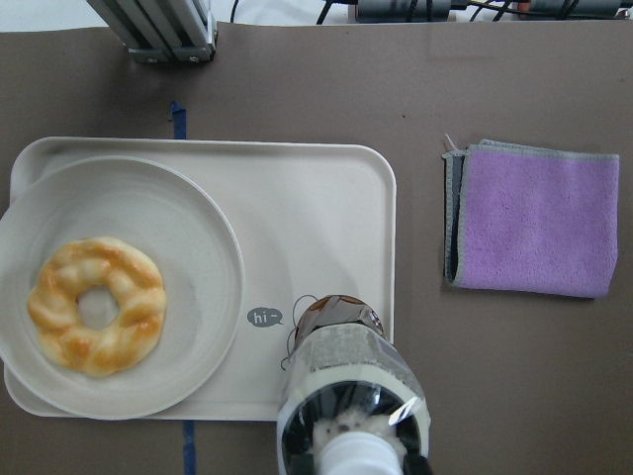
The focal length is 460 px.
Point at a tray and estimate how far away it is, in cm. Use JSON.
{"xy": [307, 218], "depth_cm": 37.6}
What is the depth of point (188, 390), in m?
0.347
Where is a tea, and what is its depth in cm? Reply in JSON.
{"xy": [349, 391], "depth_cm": 18.3}
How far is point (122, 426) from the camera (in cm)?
37.4
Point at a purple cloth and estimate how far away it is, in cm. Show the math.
Location: (530, 218)
Opposite edges: (523, 291), (534, 148)
Apparent size = √((534 − 523)² + (291 − 148)²) = 143 px
Real size ≈ 11.6 cm
Distance from the camera = focal length × real size / apparent size = 460 × 11.6 / 143 = 37.3 cm
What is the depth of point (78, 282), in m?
0.343
